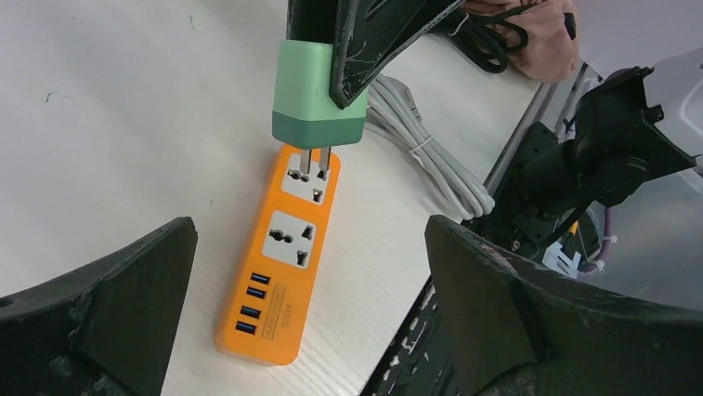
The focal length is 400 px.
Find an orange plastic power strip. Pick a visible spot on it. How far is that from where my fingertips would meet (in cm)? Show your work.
Where the fingertips would meet: pixel (310, 224), depth ≈ 14.9 cm
Orange plastic power strip: pixel (264, 317), depth ≈ 24.8 cm
Forward = object depth - fingertip depth = 24.8 - 14.9 = 9.9 cm
Right of the fingertips ≈ -3.0 cm
Down from the fingertips ≈ 7.0 cm
Total distance = √(forward² + right² + down²) = √(9.9² + (-3.0)² + 7.0²) = 12.5 cm
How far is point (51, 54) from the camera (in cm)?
29.6
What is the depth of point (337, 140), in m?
0.183
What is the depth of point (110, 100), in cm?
29.9
